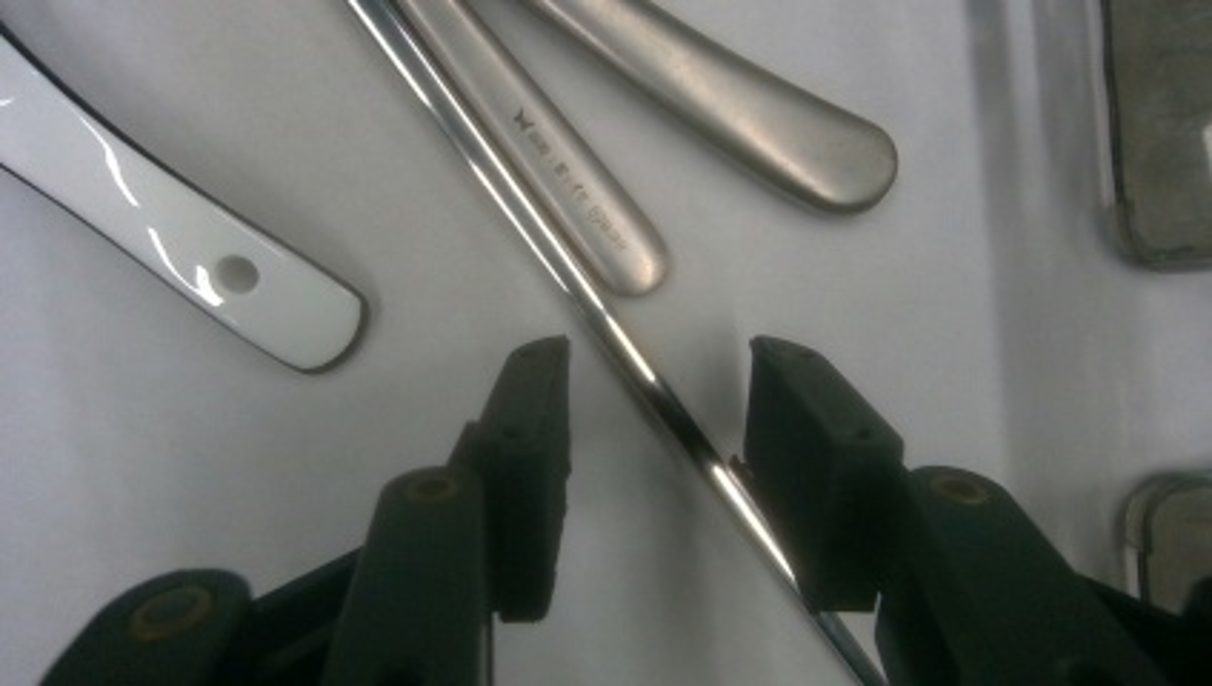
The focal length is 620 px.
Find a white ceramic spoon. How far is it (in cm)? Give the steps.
Position in the image: (215, 258)
Endpoints: (131, 252), (183, 180)
Span in pixels = √((183 − 131)² + (252 − 180)²) = 89 px
Real span ≈ 1.4 cm
Distance from the camera = focal length × real span / span in pixels = 620 × 1.4 / 89 = 9.8 cm
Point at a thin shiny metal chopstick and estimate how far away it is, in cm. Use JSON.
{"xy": [573, 287], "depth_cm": 11.3}
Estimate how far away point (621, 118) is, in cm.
11.2
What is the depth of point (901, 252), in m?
0.117
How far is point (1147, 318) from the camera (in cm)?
12.1
